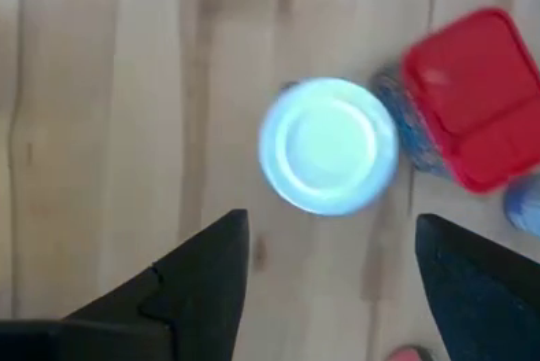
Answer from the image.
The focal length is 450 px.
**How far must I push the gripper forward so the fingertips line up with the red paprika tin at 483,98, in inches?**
2.8 in

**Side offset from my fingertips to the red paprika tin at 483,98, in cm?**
right 6.3 cm

